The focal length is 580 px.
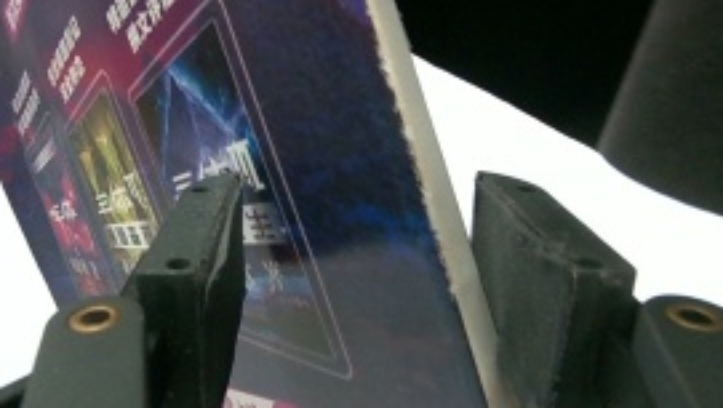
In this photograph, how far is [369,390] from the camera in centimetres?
11.8

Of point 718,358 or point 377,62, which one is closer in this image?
point 718,358

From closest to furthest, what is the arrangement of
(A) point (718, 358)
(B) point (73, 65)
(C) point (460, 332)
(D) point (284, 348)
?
(A) point (718, 358), (C) point (460, 332), (D) point (284, 348), (B) point (73, 65)

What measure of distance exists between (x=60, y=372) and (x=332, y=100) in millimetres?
59

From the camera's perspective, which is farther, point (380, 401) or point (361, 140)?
point (380, 401)

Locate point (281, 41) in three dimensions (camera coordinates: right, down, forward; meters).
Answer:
(-0.014, -0.028, 0.099)

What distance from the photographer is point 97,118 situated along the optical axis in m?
0.156

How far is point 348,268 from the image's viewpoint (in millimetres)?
109

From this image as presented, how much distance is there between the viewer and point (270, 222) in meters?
0.118

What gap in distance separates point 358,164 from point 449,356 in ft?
0.112

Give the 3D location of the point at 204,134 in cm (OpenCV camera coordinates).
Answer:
(-3.5, -1.5, 12.5)

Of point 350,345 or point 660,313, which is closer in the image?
point 660,313

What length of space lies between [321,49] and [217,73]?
3.0cm

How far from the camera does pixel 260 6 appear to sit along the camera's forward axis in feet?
0.325

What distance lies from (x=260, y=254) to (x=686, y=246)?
349 millimetres

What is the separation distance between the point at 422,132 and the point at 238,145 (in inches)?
1.64

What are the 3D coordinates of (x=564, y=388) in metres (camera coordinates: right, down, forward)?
(0.026, 0.023, 0.077)

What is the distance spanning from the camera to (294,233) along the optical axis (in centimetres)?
11.3

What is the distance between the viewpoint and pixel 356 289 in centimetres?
11.0

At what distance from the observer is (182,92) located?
0.124m

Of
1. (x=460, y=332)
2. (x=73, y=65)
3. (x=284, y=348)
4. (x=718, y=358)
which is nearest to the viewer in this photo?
(x=718, y=358)

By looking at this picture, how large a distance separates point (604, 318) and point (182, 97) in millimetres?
93

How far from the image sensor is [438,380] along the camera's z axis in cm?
10.5
